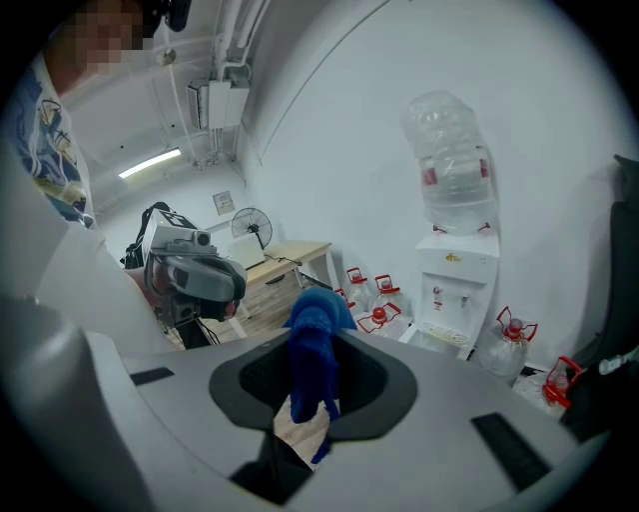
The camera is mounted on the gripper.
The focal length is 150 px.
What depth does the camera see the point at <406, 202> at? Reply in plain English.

The distance from the camera to the point at <406, 202> is 76.2 centimetres.

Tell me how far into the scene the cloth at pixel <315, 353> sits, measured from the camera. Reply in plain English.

The camera's distance to the cloth at pixel <315, 353> comes out to 7.7 centimetres.

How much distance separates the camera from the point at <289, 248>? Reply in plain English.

The point at <289, 248> appears at a camera distance of 154.9 centimetres.

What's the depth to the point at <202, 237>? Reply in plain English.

The point at <202, 237> is at a depth of 19.6 centimetres.

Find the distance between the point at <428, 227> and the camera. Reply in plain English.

The image puts the point at <428, 227> at a depth of 70.8 centimetres.

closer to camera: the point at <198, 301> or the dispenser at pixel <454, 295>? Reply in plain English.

Between the point at <198, 301> and the dispenser at pixel <454, 295>, the one that comes first in depth is the point at <198, 301>.

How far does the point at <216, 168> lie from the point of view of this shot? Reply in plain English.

The scene depth at the point at <216, 168> is 335.5 centimetres.

